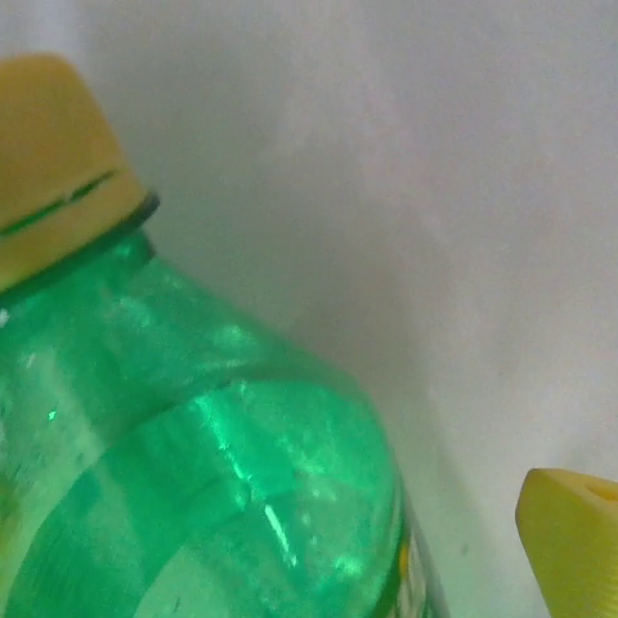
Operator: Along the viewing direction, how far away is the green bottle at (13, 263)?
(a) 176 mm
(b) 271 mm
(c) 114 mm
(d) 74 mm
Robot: (d) 74 mm
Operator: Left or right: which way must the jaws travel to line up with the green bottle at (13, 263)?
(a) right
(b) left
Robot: (b) left
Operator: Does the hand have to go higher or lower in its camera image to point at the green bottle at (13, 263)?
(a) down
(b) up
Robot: (b) up
